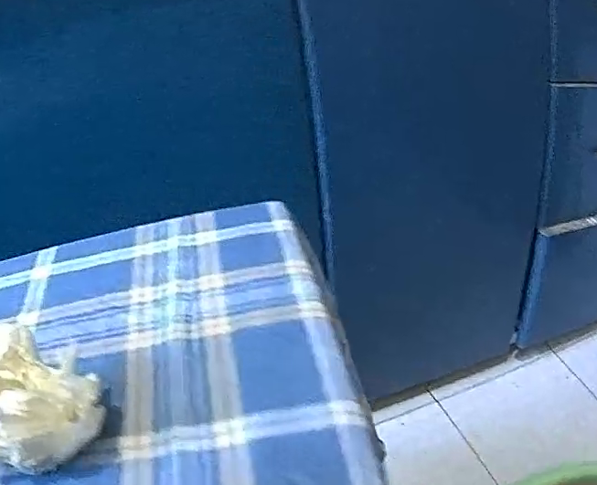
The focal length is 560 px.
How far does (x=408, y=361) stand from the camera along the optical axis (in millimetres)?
875

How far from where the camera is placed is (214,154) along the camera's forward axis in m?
0.589

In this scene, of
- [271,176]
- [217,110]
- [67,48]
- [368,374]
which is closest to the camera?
[67,48]

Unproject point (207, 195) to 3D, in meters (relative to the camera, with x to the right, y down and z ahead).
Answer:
(-0.095, -0.051, 0.604)

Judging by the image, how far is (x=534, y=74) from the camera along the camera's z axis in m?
0.717

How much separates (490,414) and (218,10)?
75.3 cm

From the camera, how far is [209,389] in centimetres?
23.0

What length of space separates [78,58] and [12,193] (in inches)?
5.98

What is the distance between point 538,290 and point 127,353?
83.0 cm

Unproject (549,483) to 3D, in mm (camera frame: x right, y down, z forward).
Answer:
(132, 106, 244)

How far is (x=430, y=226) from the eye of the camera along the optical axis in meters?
0.760

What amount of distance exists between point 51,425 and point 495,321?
0.859 metres

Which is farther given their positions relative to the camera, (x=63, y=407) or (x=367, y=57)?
(x=367, y=57)

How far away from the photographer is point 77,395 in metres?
0.190

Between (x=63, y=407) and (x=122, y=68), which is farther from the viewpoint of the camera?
(x=122, y=68)

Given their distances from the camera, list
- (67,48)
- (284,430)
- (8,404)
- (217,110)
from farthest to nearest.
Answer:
(217,110) → (67,48) → (284,430) → (8,404)

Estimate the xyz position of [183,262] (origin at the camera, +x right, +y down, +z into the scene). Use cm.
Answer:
(-6.5, 1.1, 31.6)

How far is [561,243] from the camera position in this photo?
88.5 centimetres

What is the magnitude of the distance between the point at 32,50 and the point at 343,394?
0.425 metres

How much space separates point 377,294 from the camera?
0.777 m

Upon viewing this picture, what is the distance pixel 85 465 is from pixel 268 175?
0.461 metres

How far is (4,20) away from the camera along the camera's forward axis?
0.438 meters
